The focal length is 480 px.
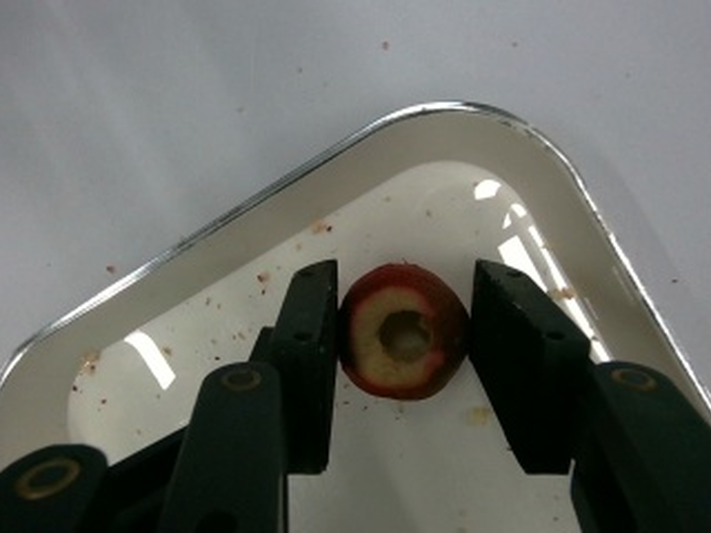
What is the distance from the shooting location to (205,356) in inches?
4.89

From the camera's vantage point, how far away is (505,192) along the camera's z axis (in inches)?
4.40

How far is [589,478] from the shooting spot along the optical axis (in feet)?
0.212

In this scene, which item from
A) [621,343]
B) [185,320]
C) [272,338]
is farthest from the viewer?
[185,320]

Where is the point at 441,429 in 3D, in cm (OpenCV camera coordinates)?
(2.1, 3.9, 11.5)

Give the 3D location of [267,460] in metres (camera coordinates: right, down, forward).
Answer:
(-0.009, 0.021, 0.052)

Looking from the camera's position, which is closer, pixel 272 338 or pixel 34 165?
pixel 272 338

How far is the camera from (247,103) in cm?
12.3

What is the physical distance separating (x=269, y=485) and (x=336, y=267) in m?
0.071

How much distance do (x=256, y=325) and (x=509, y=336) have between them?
0.216 ft

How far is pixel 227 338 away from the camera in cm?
12.3

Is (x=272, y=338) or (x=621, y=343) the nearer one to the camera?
(x=272, y=338)

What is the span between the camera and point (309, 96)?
4.76 inches

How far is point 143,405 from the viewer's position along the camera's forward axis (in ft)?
0.418

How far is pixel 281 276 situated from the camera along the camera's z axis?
4.74 inches

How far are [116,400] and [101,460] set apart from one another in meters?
0.080

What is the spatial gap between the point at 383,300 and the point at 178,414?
0.243ft

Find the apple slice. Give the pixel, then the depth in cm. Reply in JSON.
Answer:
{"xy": [403, 332], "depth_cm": 8.3}
